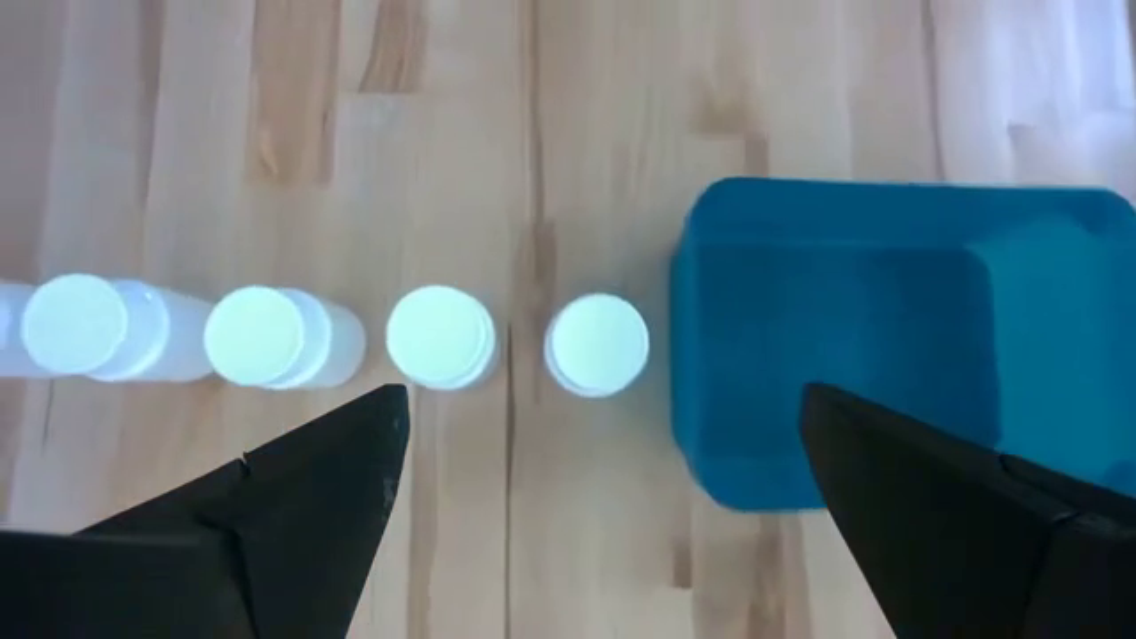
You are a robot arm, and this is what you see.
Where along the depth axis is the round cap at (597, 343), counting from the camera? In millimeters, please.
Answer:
About 214 mm.
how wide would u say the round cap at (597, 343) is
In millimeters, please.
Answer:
About 39 mm.
